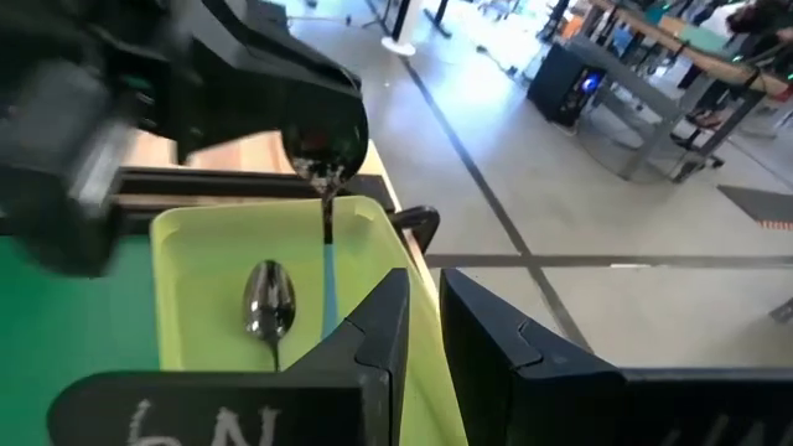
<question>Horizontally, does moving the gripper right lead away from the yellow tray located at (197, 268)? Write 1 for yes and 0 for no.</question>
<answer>1</answer>
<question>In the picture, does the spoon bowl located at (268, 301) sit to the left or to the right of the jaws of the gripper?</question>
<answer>left</answer>
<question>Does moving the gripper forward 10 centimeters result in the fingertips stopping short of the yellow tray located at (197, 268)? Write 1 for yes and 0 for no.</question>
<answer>1</answer>
